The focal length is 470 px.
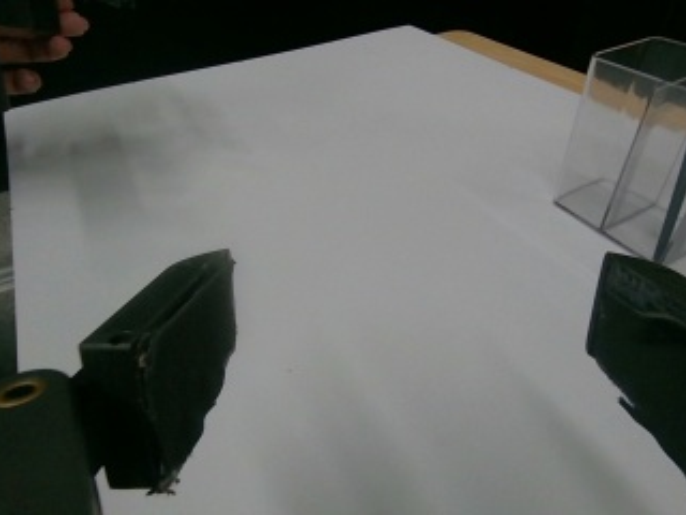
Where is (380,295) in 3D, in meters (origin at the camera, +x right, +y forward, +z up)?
(0.022, 0.266, -0.021)

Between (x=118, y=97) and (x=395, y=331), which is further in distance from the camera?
(x=118, y=97)

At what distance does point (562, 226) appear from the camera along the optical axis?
0.990ft

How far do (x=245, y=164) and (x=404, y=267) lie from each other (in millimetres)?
175

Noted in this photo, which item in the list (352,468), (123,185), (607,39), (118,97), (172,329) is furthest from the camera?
(607,39)

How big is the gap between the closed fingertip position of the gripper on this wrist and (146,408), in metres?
0.066

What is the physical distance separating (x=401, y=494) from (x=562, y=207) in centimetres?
22.7

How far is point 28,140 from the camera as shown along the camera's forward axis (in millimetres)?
440

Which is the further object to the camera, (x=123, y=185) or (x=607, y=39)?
(x=607, y=39)

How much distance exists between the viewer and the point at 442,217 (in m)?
0.316

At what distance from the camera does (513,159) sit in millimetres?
367

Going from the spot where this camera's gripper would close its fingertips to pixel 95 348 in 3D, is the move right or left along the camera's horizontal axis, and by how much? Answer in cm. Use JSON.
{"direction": "left", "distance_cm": 4.4}

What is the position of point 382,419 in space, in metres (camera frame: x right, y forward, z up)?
(0.018, 0.209, -0.073)

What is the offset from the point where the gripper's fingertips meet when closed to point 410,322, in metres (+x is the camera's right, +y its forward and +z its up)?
(0.022, 0.137, -0.029)

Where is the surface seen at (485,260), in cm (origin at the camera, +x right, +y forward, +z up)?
(8.7, 28.1, -0.2)

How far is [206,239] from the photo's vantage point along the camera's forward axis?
0.313 meters

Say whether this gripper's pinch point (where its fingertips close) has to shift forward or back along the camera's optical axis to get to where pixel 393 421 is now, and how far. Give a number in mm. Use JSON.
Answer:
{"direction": "forward", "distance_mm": 96}

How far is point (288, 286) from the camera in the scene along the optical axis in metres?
0.275

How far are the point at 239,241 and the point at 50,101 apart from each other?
0.348 m

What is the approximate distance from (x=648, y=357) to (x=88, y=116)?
524 millimetres

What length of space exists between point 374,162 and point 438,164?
0.051 meters

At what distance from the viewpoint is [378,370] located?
0.749 ft

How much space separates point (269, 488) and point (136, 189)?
0.860ft

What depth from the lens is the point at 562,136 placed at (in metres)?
0.393

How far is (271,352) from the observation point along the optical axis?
0.791 feet

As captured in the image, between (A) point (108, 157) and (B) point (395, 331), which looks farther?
(A) point (108, 157)

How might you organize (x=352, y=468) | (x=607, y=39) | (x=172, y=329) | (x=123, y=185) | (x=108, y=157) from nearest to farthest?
(x=172, y=329)
(x=352, y=468)
(x=123, y=185)
(x=108, y=157)
(x=607, y=39)
